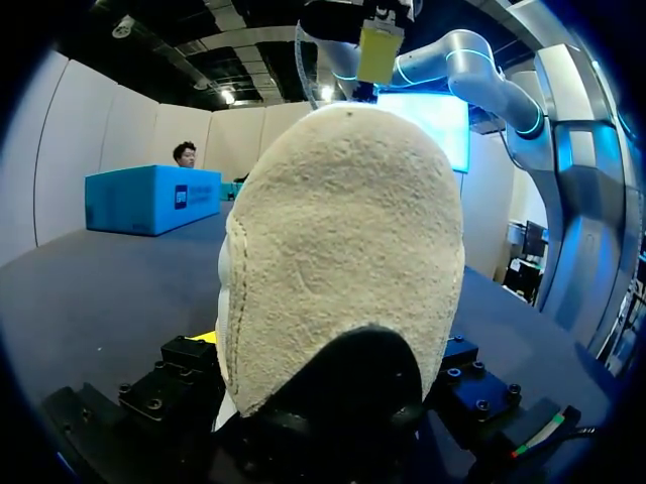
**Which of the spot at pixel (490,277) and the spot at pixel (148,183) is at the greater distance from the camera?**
Checking the spot at pixel (490,277) against the spot at pixel (148,183), the farther from the camera turns out to be the spot at pixel (490,277).

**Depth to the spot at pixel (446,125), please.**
The depth of the spot at pixel (446,125) is 4 feet.

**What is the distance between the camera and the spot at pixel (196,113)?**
The z-distance from the camera to the spot at pixel (196,113) is 7 feet.

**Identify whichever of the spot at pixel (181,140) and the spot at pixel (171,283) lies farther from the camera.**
Of the spot at pixel (181,140) and the spot at pixel (171,283), the one with the larger depth is the spot at pixel (181,140).

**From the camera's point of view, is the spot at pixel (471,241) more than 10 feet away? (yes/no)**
No.

